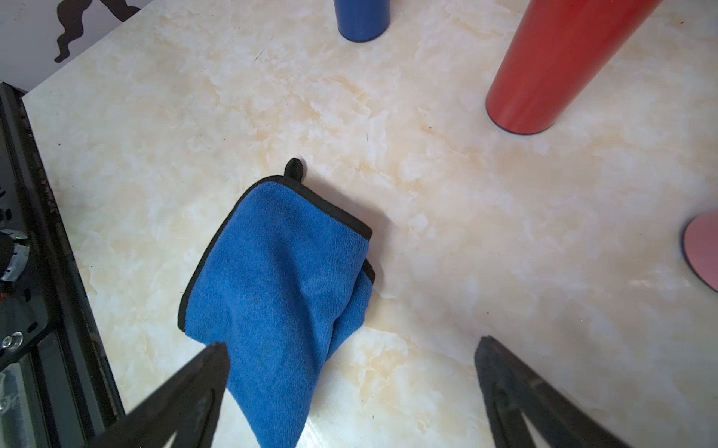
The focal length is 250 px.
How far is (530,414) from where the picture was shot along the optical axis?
6.5 cm

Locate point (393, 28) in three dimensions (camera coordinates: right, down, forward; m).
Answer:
(0.059, -0.234, 0.337)

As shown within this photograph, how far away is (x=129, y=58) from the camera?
0.404 meters

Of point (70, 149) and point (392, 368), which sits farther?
point (70, 149)

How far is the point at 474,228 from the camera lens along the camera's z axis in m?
0.243

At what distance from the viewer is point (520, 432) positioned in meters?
0.076

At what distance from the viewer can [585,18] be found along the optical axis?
0.152 m

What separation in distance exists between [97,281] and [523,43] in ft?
1.491

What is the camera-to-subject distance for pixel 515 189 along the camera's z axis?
25.4cm

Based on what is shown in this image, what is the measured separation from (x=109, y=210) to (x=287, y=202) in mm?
246

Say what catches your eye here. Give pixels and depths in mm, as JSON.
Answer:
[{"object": "cloth", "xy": [279, 279], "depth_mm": 192}]

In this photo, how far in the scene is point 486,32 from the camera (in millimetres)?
315

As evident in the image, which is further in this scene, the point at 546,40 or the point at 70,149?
the point at 70,149

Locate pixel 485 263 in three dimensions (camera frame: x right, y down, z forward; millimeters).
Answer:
(124, 41, 230)

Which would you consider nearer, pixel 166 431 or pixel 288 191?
pixel 166 431

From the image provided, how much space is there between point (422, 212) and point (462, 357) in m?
0.123

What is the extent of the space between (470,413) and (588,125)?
28.3 cm

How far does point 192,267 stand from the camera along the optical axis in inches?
10.32
